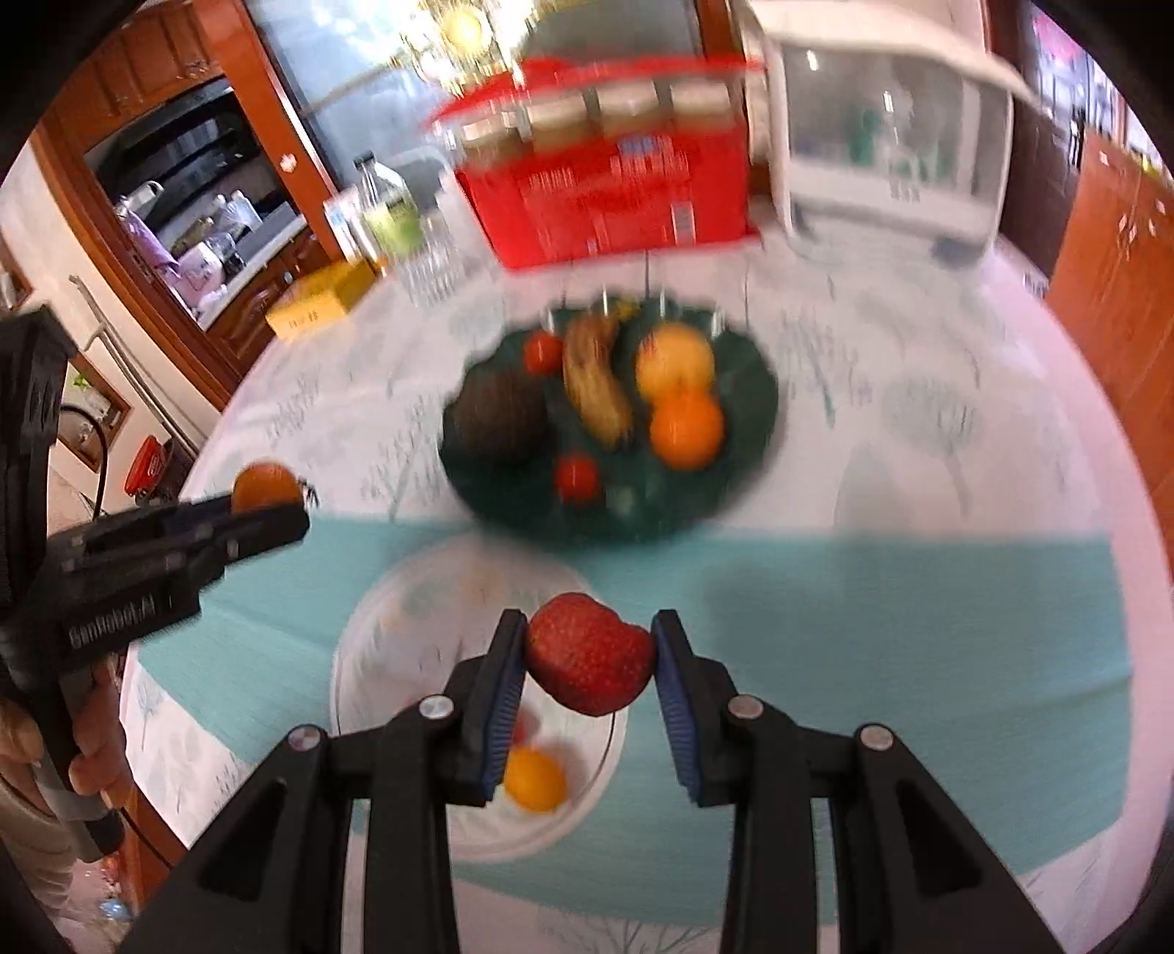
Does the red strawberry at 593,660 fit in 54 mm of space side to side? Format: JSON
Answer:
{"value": true}
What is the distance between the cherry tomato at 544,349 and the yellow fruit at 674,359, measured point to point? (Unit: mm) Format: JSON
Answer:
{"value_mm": 113}
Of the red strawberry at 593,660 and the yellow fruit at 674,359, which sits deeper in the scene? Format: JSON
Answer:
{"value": "yellow fruit"}
